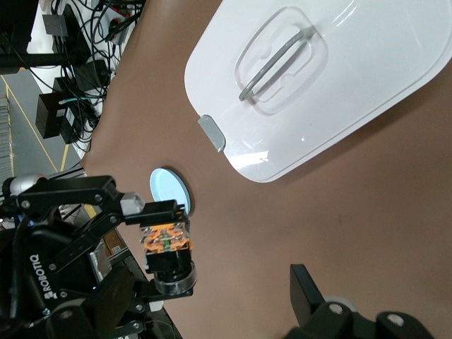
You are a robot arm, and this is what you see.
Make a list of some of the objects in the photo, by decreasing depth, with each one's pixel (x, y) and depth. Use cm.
1. black power adapter: [50, 114], 110.9 cm
2. light blue round lid: [165, 184], 88.3 cm

